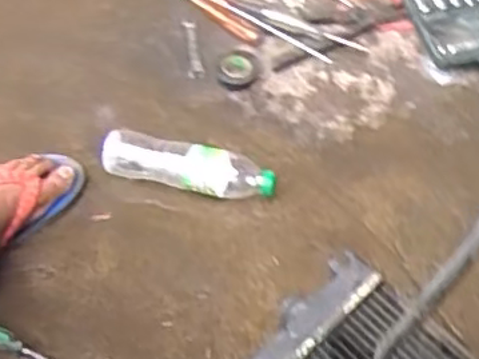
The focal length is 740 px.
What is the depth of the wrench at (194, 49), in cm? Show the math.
Edge pixels: (189, 20), (196, 78)
Physical size across the line of sight ≈ 8.8 cm
Apparent size = √((196 - 189)² + (78 - 20)²) = 58 px
Depth = focal length × physical size / apparent size = 740 × 8.8 / 58 = 112.3 cm
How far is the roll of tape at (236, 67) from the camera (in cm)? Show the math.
Edge pixels: (216, 69), (262, 69)
Physical size across the line of sight ≈ 6.7 cm
Apparent size = 262 - 216 = 46 px
Depth = focal length × physical size / apparent size = 740 × 6.7 / 46 = 107.8 cm
